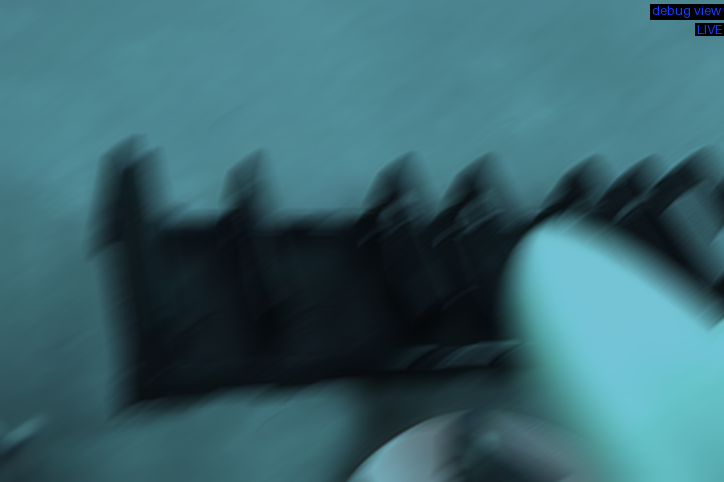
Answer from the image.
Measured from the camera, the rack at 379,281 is 53 centimeters away.
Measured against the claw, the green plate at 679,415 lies right.
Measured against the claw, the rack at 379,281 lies right.
